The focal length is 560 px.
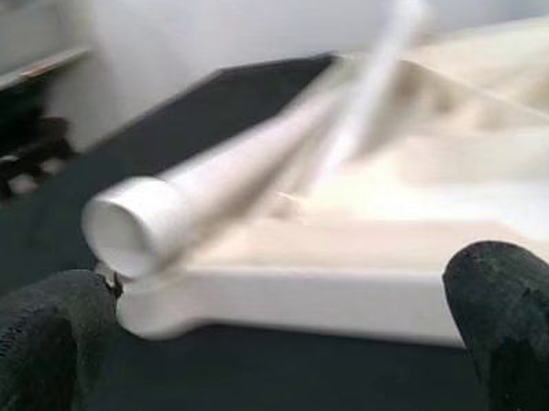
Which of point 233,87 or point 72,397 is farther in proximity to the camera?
point 233,87

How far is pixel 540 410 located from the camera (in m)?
0.07

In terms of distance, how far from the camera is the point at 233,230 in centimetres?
31.6

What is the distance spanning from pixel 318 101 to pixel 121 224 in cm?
25.5

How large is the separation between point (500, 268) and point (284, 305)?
6.34 inches

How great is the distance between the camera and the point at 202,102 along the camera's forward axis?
29.86 inches

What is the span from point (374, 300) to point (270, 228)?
0.10 m

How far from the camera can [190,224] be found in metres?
0.30

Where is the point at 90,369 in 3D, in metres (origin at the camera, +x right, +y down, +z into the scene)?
(-0.028, 0.025, 0.083)

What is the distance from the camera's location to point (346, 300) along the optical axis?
8.97 inches

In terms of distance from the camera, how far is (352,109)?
0.45 meters

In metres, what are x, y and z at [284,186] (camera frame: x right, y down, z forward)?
(0.005, -0.012, 0.352)

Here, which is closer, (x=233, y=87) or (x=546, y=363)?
(x=546, y=363)

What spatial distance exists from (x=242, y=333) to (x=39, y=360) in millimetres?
188

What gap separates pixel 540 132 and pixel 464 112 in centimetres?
8.1

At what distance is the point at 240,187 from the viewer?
34.6cm

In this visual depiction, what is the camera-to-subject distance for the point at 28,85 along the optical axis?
92.0 cm

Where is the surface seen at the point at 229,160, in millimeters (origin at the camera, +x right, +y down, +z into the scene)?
(-30, -29, 361)

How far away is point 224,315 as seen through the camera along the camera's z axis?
0.26 meters

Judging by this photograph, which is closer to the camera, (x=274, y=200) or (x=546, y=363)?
(x=546, y=363)

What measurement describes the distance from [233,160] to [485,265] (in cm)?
28.0

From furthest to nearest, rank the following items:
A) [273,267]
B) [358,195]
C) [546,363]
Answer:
1. [358,195]
2. [273,267]
3. [546,363]

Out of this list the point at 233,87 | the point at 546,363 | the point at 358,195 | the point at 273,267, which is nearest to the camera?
the point at 546,363
